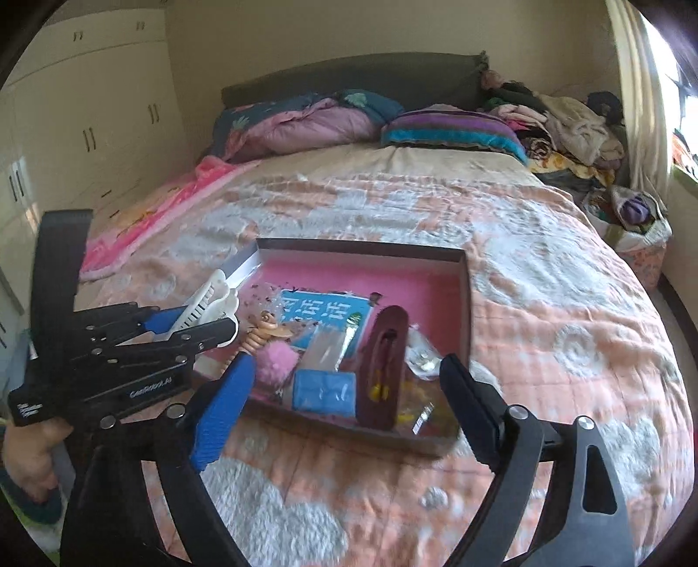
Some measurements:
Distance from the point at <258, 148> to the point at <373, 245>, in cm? 116.7
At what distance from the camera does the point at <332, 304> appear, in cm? 29.8
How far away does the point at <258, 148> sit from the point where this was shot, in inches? 46.3
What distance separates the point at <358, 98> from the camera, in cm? 104.8
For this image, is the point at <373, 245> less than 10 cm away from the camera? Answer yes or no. no
